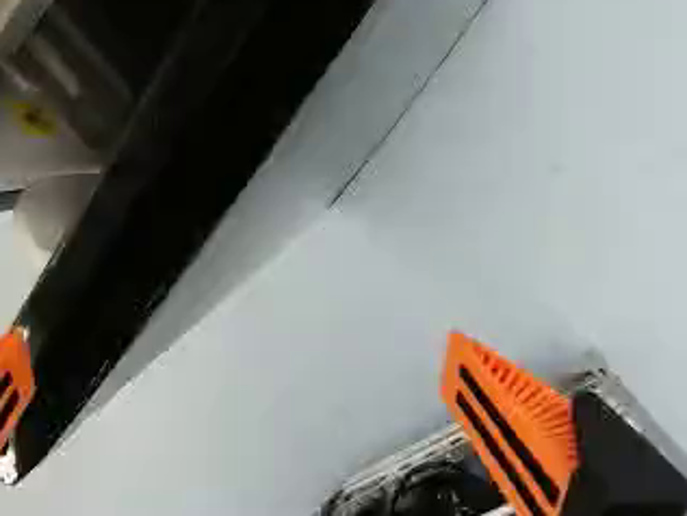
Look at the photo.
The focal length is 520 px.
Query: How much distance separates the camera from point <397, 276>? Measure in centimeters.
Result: Approximately 97.3 cm
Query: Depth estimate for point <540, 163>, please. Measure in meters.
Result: Approximately 0.908 m
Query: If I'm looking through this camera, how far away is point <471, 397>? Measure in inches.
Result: Approximately 6.9 in
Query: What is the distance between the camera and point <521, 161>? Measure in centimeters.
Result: Approximately 91.0 cm
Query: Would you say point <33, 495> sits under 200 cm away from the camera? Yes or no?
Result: Yes
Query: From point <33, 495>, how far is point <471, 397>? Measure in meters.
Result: Approximately 1.392 m
